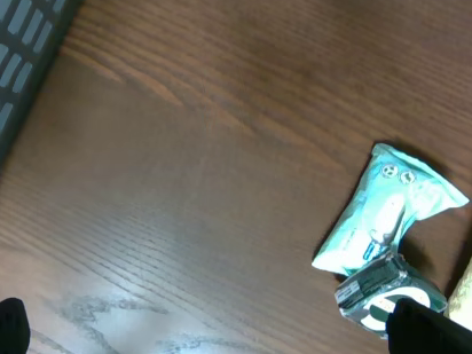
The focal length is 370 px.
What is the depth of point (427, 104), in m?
0.338
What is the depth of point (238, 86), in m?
0.345
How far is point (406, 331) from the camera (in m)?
0.084
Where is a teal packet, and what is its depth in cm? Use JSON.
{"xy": [403, 194], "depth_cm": 31.0}
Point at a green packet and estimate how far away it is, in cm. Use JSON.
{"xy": [388, 281], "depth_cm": 29.1}
